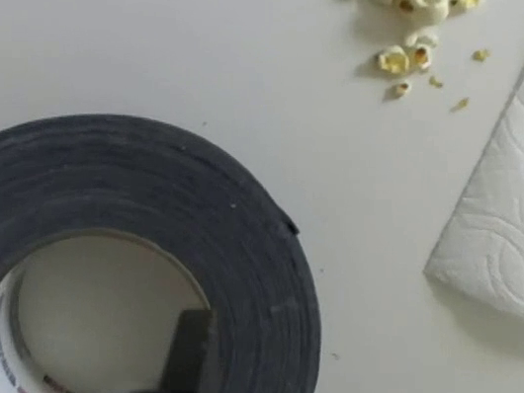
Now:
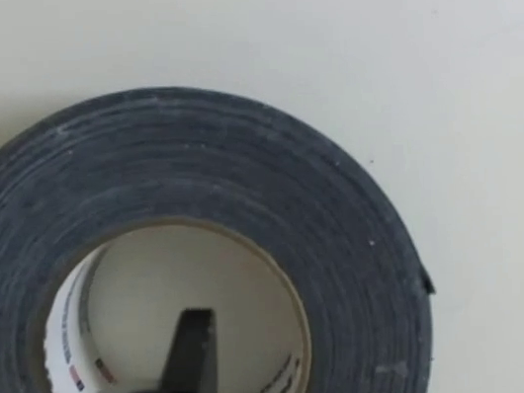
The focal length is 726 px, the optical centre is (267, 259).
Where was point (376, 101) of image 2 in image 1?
[190, 71]
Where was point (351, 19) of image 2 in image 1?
[142, 11]
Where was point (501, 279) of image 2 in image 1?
[353, 181]
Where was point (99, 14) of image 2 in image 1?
out of view
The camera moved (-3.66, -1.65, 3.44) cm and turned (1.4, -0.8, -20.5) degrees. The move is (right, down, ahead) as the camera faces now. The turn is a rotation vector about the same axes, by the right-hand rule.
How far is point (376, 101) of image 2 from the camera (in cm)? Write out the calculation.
In image 1: (190, 71)
Lens distortion: small
Without the rotation = (190, 71) rotated by (-1.4, 0.8, 20.5) degrees = (268, 76)
Shift in x = 268 - 376 = -108 px
Pixels from centre = 268 - 267 = 1 px
Depth = (focal length * move right - pixels from centre * move ahead) / shift = (726 * (-3.66) - 1 * 3.44) / (-108) = (-2657.16 - 3.44) / (-108) = -2660.6 / (-108) = 24.6 cm
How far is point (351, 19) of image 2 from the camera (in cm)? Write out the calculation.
In image 1: (142, 11)
Lens distortion: small
Without the rotation = (142, 11) rotated by (-1.4, 0.8, 20.5) degrees = (244, 5)
Shift in x = 244 - 351 = -107 px
Pixels from centre = 244 - 267 = -23 px
Depth = (focal length * move right - pixels from centre * move ahead) / shift = (726 * (-3.66) - (-23) * 3.44) / (-107) = (-2657.16 - (-79.12)) / (-107) = -2578.04 / (-107) = 24.1 cm
